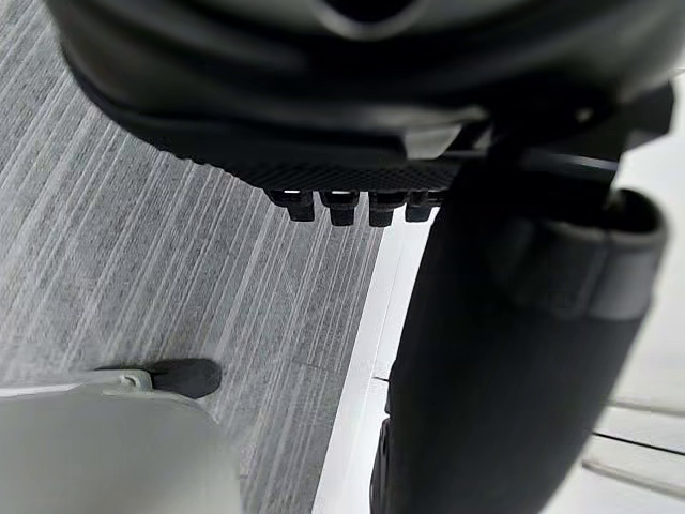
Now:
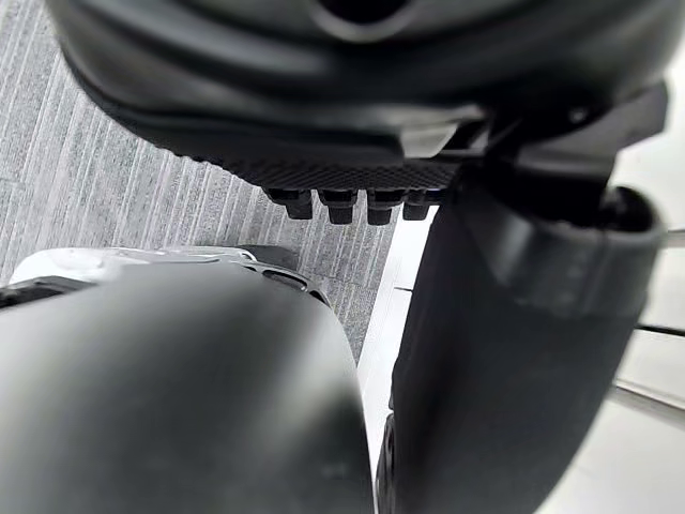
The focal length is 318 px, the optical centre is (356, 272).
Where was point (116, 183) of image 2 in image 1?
[90, 266]
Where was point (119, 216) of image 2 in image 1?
[88, 303]
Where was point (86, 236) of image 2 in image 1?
[40, 325]
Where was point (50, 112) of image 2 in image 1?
[16, 179]
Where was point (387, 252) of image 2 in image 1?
[355, 340]
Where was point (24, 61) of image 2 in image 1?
out of view
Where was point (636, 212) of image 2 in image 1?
on the gripper
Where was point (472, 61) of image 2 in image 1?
on the gripper
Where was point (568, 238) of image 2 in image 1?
on the gripper
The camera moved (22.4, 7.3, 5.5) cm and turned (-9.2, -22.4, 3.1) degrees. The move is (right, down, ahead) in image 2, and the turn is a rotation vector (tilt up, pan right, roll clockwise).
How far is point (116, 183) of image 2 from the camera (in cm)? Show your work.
In image 1: (90, 266)
Lens distortion: small
Without the rotation = (90, 266) rotated by (9.2, 22.4, -3.1) degrees = (253, 229)
Parallax in x = 253 − 116 = 137 px
Pixels from centre = 253 − 356 = -103 px
Depth = (focal length × move right − pixels from centre × move ahead) / parallax = (318 × 22.4 − (-103) × 5.5) / 137 = (7123.2 − (-566.5)) / 137 = 7689.7 / 137 = 56.1 cm
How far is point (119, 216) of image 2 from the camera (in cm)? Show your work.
In image 1: (88, 303)
Lens distortion: small
Without the rotation = (88, 303) rotated by (9.2, 22.4, -3.1) degrees = (255, 259)
Parallax in x = 255 − 119 = 136 px
Pixels from centre = 255 − 356 = -101 px
Depth = (focal length × move right − pixels from centre × move ahead) / parallax = (318 × 22.4 − (-101) × 5.5) / 136 = (7123.2 − (-555.5)) / 136 = 7678.7 / 136 = 56.5 cm
